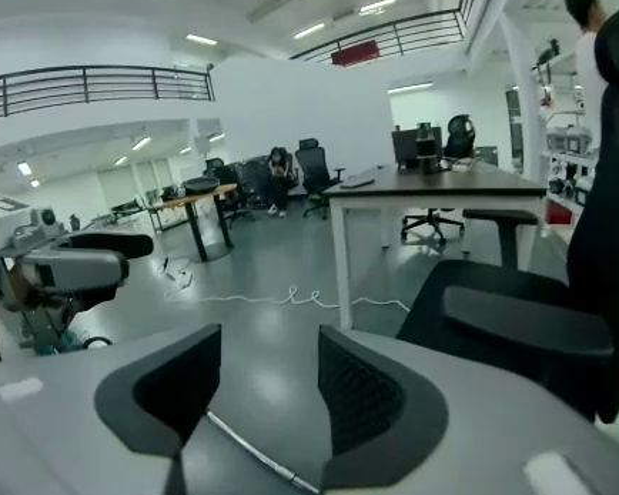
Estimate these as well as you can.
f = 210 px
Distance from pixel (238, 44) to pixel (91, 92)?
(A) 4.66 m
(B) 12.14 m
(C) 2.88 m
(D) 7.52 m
A

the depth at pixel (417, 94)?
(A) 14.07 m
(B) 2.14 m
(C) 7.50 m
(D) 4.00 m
D

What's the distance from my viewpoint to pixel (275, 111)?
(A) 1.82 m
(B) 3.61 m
B

